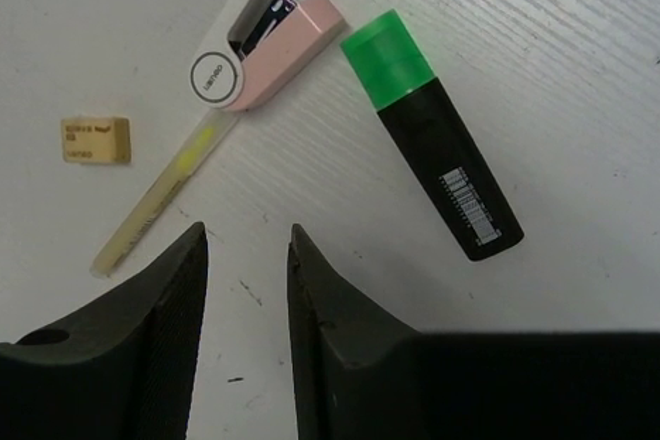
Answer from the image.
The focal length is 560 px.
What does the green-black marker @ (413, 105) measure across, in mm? 26 mm
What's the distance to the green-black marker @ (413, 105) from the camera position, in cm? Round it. 22 cm
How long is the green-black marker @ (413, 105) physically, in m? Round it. 0.10 m
